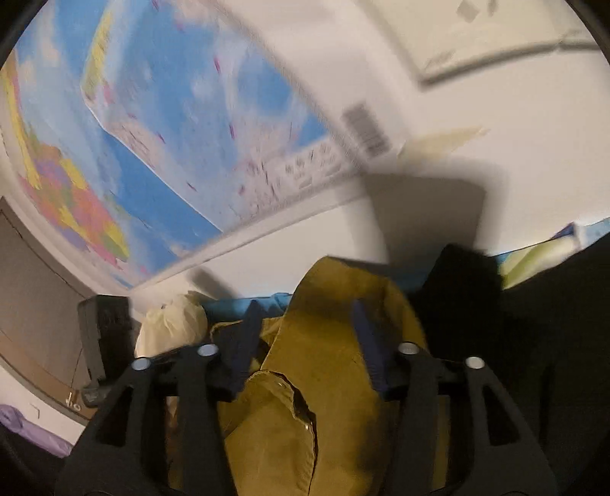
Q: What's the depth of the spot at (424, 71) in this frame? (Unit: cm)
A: The distance between the camera and the spot at (424, 71) comes out to 8.0 centimetres.
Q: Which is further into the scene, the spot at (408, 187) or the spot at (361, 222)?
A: Of the pair the spot at (408, 187) and the spot at (361, 222), the one farther out is the spot at (361, 222).
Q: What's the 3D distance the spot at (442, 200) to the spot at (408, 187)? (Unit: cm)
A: The spot at (442, 200) and the spot at (408, 187) are 2.4 centimetres apart.
